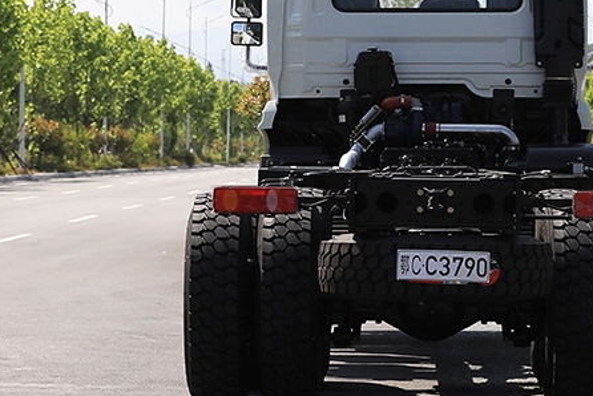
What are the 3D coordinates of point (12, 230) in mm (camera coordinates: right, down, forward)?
(-4321, 486, 27050)

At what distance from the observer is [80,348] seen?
38.8ft

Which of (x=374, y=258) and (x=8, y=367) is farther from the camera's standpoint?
(x=8, y=367)

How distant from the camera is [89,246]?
909 inches

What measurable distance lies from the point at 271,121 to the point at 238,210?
2.21m

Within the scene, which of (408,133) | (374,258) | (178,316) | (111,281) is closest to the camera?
(374,258)

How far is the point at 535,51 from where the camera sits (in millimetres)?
10532

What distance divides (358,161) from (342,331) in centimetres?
109

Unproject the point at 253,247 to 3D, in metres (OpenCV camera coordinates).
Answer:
(-0.22, 0.25, 8.97)

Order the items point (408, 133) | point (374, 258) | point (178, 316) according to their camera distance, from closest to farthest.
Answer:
1. point (374, 258)
2. point (408, 133)
3. point (178, 316)

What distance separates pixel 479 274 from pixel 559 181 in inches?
57.6

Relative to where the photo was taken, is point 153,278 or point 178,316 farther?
point 153,278

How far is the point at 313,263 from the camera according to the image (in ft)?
28.5

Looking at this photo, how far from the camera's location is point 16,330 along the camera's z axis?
42.5ft

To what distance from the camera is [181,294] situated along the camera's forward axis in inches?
642

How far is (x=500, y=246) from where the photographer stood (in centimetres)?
833

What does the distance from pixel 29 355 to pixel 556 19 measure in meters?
4.03

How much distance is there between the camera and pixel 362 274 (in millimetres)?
8356

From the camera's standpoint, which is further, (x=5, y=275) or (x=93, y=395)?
(x=5, y=275)

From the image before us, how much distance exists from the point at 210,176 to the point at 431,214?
219 feet

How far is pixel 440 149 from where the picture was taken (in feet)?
32.2

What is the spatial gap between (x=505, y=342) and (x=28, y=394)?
13.2ft

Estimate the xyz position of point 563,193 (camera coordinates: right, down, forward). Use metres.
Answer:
(1.39, -0.02, 9.02)
